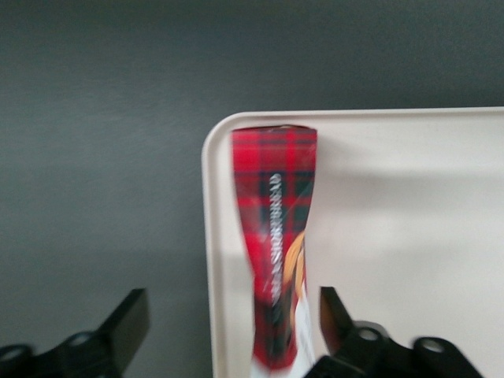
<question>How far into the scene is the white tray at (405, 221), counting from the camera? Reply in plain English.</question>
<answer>It's roughly 24.3 cm from the lens.</answer>
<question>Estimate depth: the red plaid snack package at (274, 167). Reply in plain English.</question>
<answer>The red plaid snack package at (274, 167) sits about 13.5 cm away.</answer>
